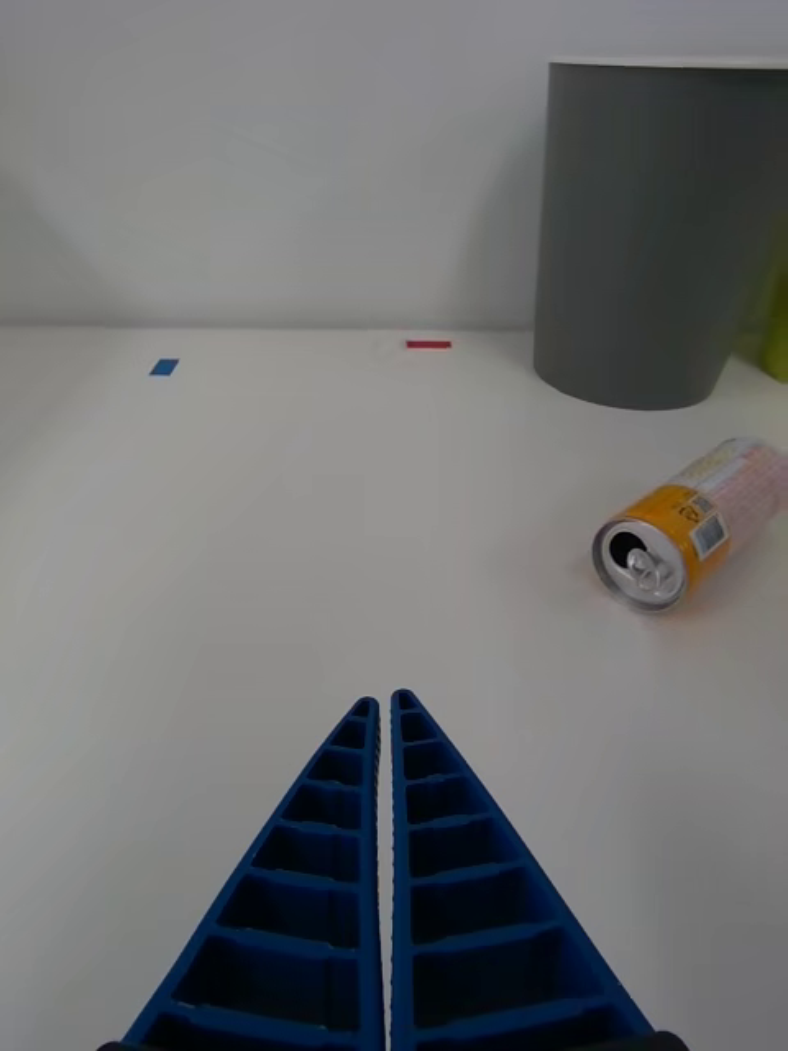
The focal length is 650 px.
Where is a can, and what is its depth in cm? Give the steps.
Pixel: (680, 527)
Edge pixels: (669, 482), (724, 562)
Apparent span = sqrt((724 - 669)^2 + (562 - 482)^2) = 97 px
Physical span: about 4.9 cm
Distance = focal length * physical span / apparent span = 650 * 4.9 / 97 = 32.8 cm
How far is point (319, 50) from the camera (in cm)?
53.3
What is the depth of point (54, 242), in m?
0.62
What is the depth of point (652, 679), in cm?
29.6
